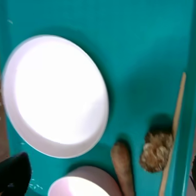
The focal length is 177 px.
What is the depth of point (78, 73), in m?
0.260
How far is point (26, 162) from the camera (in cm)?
9.3
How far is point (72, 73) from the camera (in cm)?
26.4
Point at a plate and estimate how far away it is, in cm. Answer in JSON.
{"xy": [55, 95], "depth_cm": 28.3}
